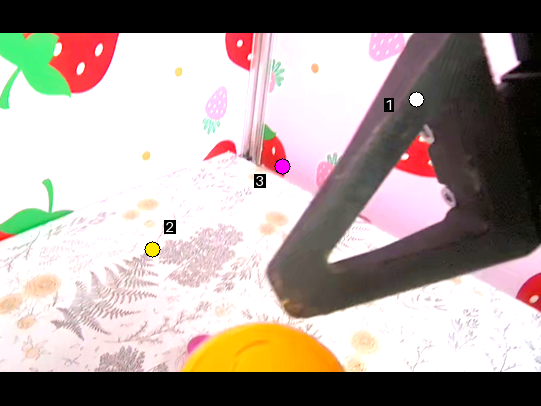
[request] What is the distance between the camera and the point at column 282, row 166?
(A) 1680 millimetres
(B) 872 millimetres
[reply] (B) 872 millimetres
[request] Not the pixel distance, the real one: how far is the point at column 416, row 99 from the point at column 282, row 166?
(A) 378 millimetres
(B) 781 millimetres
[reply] (B) 781 millimetres
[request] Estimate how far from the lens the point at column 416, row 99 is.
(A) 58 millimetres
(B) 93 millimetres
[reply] (B) 93 millimetres
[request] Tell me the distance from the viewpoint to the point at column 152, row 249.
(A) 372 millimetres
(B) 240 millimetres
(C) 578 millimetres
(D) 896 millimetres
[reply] (C) 578 millimetres
